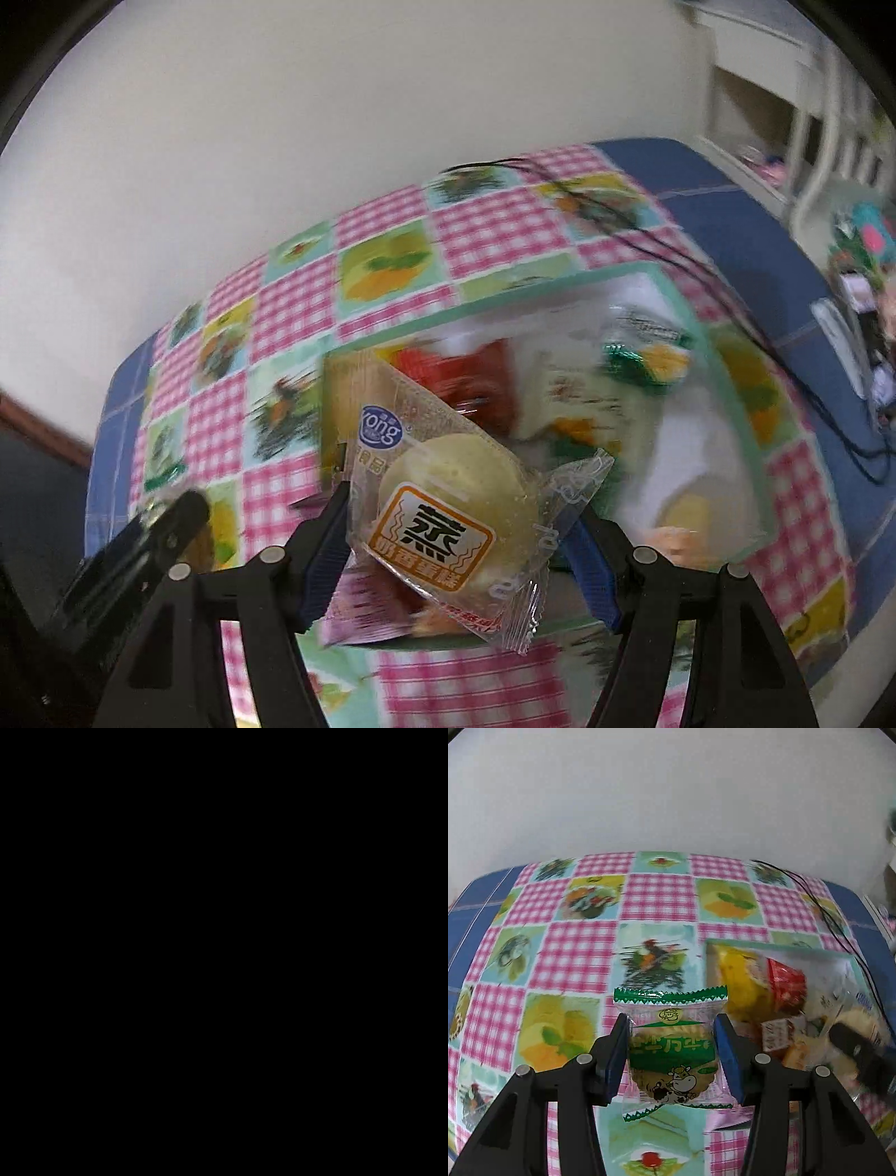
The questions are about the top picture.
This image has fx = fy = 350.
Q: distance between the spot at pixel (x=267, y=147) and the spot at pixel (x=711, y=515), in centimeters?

Around 59.8 cm, point to point.

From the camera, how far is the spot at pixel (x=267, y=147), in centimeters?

I'd estimate 31.6 cm.

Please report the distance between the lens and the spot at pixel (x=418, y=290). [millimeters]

Approximately 317 mm.

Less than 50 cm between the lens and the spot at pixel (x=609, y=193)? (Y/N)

Y.

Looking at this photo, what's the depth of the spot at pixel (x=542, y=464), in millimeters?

219 mm from the camera.

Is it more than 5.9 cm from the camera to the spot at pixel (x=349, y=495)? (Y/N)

Y.

